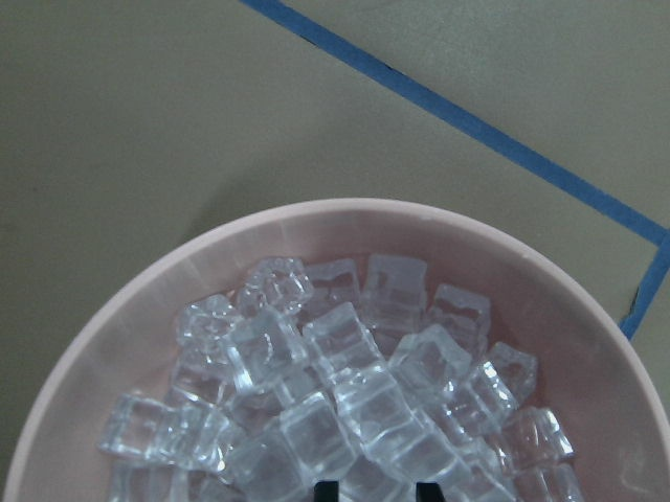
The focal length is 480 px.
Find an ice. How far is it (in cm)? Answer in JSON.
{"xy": [277, 282], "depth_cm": 18.7}
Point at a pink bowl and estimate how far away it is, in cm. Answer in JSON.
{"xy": [597, 386], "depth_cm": 16.7}
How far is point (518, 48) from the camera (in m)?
0.25
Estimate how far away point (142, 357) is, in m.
0.18
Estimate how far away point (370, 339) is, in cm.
18.5
